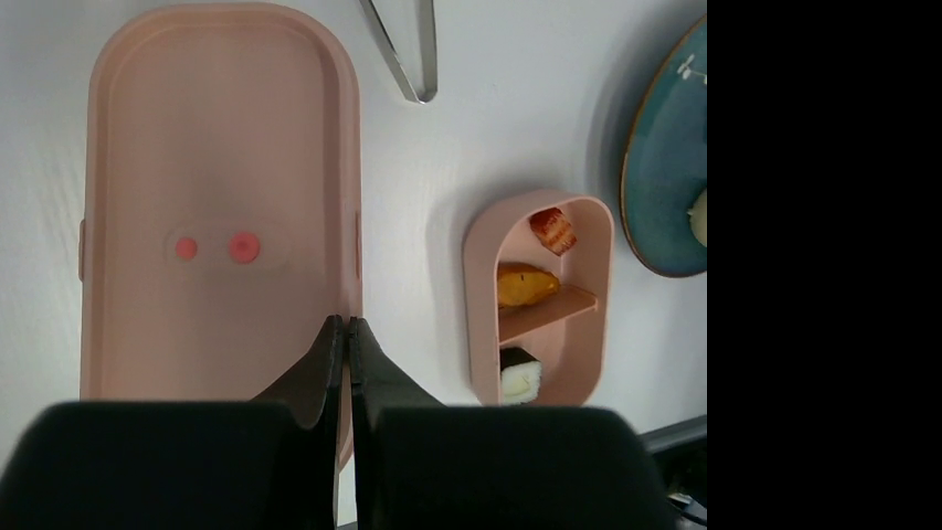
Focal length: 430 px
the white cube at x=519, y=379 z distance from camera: 13.4 in
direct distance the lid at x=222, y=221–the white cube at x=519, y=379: 10.9 in
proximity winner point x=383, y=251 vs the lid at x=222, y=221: the lid at x=222, y=221
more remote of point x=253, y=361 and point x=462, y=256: point x=462, y=256
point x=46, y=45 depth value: 7.6 in
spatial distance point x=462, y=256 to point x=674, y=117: 7.9 in
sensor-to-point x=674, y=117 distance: 13.0 in
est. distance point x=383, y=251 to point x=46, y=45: 8.1 in
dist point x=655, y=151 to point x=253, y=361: 13.7 in
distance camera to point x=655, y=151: 13.2 in
